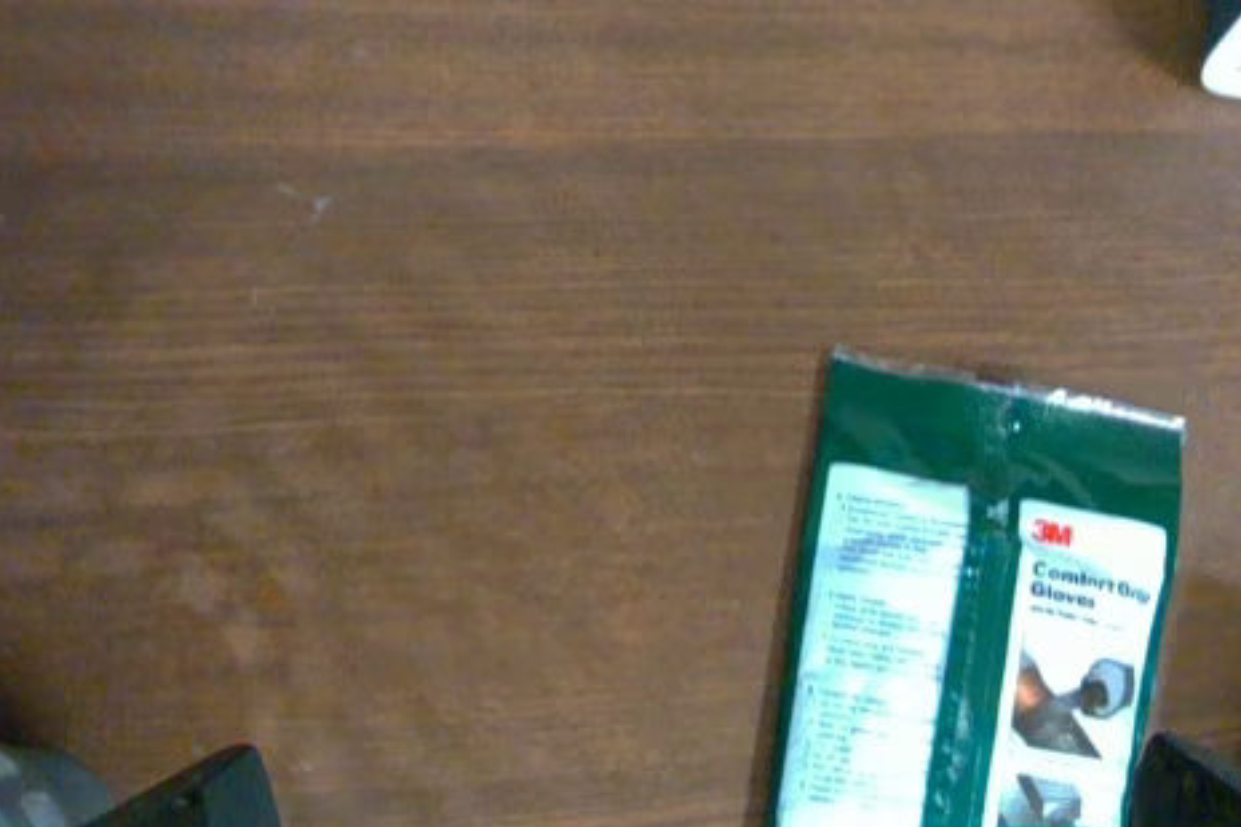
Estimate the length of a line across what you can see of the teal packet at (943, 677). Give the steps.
True size: about 13.2 cm
Endpoints: (789, 656), (1149, 707)
Size in pixels = sqrt((1149 - 789)^2 + (707 - 656)^2) = 364 px
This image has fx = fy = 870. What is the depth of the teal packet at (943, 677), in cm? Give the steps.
Depth = focal length * true size / size in pixels = 870 * 13.2 / 364 = 31.5 cm
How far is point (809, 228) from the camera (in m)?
0.34
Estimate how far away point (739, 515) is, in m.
0.32
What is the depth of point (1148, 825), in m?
0.09
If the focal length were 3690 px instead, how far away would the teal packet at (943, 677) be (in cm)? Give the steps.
Depth = focal length * true size / size in pixels = 3690 * 13.2 / 364 = 133.8 cm
